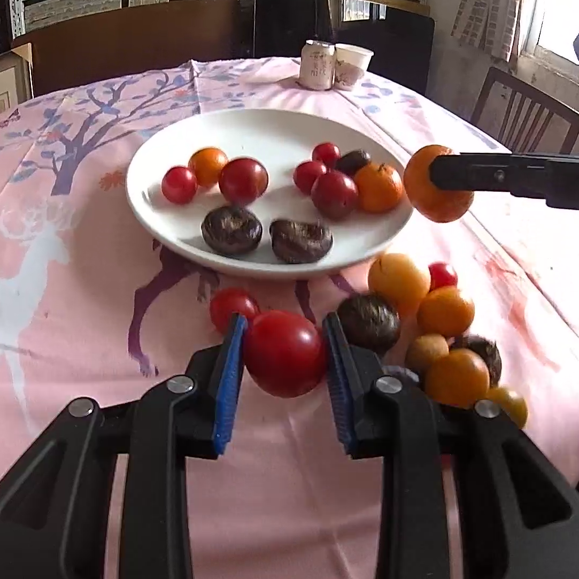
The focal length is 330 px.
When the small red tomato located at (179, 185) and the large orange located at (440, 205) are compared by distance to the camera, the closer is the large orange.
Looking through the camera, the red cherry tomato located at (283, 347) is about 9.8 centimeters away.
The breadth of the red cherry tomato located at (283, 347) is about 2.6 centimeters.
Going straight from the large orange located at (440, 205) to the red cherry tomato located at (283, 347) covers 12.1 centimeters.
